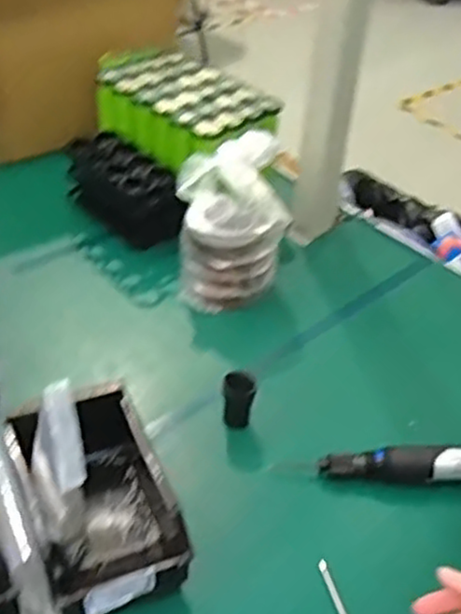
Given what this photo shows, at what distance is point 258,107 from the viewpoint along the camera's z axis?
2.977ft

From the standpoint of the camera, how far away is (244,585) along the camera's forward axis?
0.543 m

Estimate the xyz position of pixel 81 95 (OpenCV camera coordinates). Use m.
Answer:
(-0.211, -0.299, 1.045)

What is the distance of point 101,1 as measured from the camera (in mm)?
996

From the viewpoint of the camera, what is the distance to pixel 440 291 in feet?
2.800

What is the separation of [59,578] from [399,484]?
30.5 centimetres

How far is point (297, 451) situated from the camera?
65.6 cm

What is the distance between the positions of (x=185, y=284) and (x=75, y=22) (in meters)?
0.418

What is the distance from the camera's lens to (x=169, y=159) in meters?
0.888

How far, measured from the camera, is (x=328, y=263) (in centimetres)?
89.0

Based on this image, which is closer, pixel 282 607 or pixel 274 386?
pixel 282 607

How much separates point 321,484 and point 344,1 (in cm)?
49.3

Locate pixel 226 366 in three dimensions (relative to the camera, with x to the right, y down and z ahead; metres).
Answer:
(-0.004, 0.064, 0.744)

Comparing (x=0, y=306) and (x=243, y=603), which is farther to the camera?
(x=0, y=306)

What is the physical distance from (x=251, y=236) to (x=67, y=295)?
0.224 metres

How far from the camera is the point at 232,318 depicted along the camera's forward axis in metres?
0.809

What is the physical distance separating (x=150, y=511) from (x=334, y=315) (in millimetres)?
329

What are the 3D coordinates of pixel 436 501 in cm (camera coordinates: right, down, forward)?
(18.6, 17.6, 61.5)

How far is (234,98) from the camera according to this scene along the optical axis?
3.037 ft

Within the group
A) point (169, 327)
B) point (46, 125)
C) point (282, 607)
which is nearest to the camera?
point (282, 607)

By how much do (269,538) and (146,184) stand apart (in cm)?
44.4

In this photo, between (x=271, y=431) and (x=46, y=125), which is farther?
(x=46, y=125)

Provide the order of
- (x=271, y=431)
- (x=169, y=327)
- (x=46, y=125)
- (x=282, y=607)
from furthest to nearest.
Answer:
1. (x=46, y=125)
2. (x=169, y=327)
3. (x=271, y=431)
4. (x=282, y=607)
